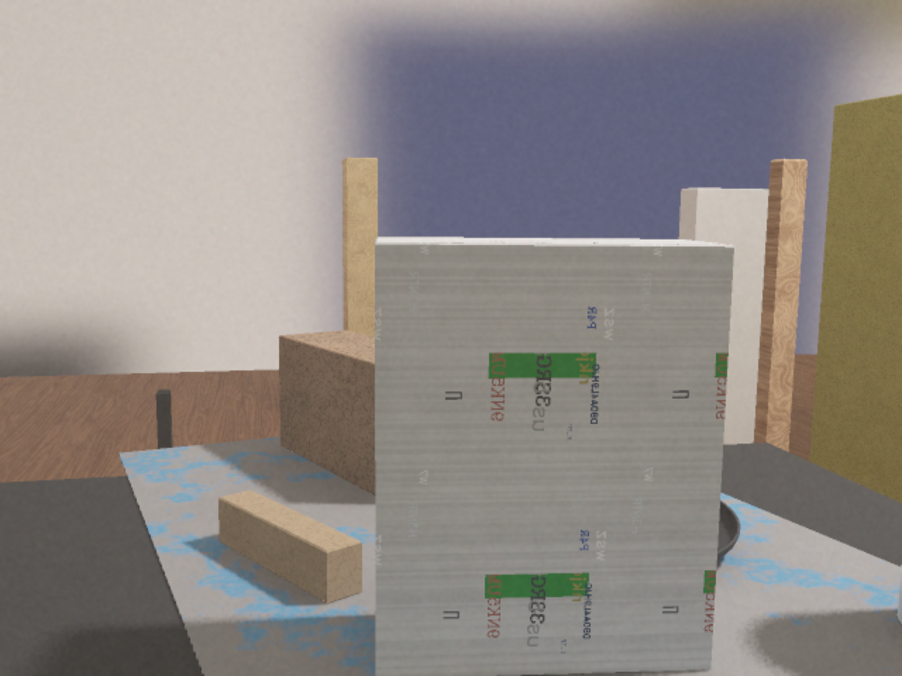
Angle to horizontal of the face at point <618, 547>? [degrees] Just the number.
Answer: 90
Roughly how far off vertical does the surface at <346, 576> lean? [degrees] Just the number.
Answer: 0
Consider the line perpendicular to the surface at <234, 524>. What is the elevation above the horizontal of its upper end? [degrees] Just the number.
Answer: 0
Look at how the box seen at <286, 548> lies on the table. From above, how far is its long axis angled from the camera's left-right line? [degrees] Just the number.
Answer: 48
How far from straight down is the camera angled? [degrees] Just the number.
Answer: 82
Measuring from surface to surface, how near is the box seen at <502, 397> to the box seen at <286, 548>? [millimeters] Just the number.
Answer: 24
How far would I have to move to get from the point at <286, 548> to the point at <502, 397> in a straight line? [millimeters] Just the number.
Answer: 171
